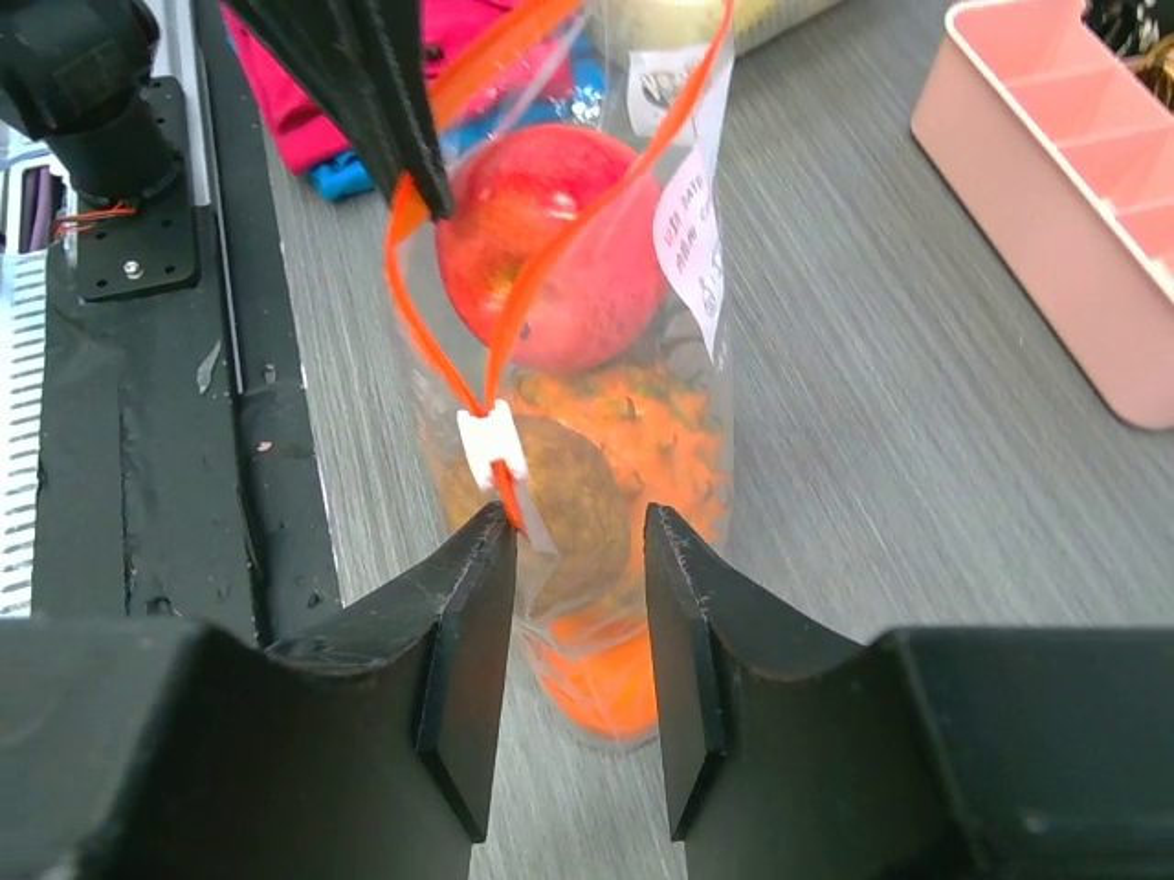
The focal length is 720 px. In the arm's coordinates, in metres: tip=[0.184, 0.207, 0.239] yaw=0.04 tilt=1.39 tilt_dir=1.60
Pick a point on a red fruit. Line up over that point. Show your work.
Red fruit: at (536, 178)
Going straight down, the gripper lands at: (555, 707)
Gap right in the image ≈ -0.014 m
Gap up in the image ≈ 0.112 m
Image right, in the arm's axes = (cos(yaw), sin(yaw)) = (cos(0.04), sin(0.04)) = (0.999, 0.040)
Image up, in the arm's axes = (-sin(yaw), cos(yaw)) = (-0.040, 0.999)
Move = gap right * image right + gap up * image up = -0.014 * (0.999, 0.040) + 0.112 * (-0.040, 0.999) = (-0.018, 0.111) m
Target = tip + move = (0.184, 0.207) + (-0.018, 0.111) = (0.166, 0.318) m
Length of the move = sqrt((-0.018)^2 + 0.111^2) = 0.112 m
Lined up to begin with (within 0.02 m)? 0.112 >= 0.02, so no
